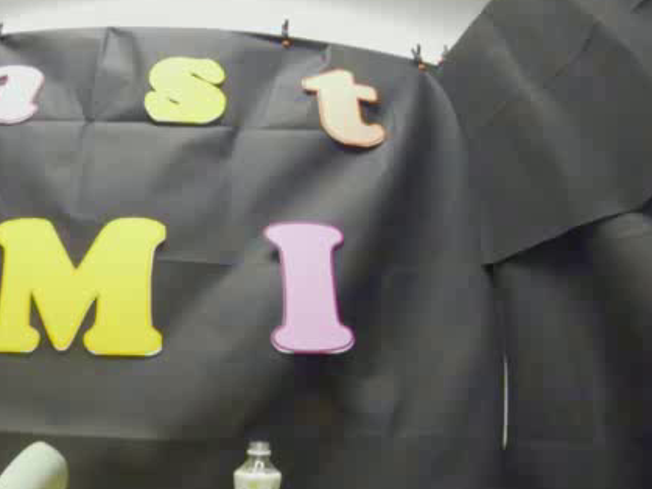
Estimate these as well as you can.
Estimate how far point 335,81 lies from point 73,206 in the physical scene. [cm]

Around 78.6 cm.

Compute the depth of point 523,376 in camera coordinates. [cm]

Close to 96.2 cm.

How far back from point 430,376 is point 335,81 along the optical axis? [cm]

32.4 cm more distance.

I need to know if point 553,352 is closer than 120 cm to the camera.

Yes

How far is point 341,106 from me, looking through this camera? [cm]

Maybe 127.5 cm.

